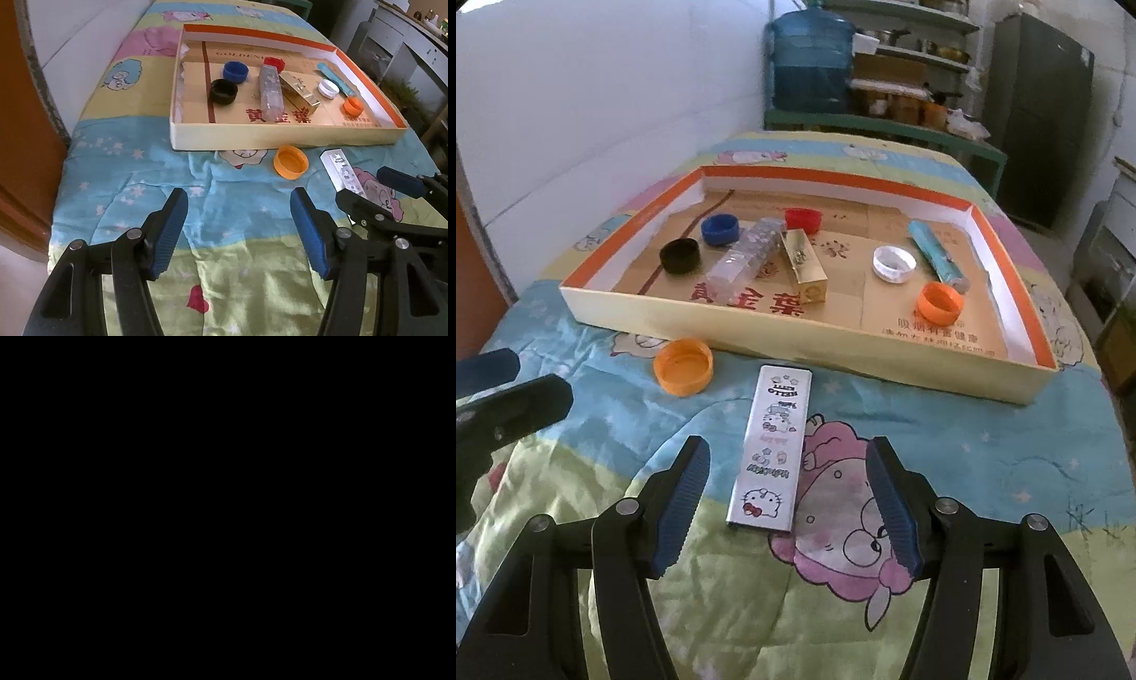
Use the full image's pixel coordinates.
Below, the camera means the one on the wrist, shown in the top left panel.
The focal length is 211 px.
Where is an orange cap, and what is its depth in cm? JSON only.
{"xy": [290, 162], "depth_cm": 18.2}
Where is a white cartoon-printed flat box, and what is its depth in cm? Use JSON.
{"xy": [343, 170], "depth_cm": 18.1}
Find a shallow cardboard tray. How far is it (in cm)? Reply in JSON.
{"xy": [276, 138], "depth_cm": 18.1}
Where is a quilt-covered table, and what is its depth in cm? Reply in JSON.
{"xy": [133, 192], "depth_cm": 13.9}
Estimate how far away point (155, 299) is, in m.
0.093
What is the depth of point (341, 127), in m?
0.187
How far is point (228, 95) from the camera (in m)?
0.222
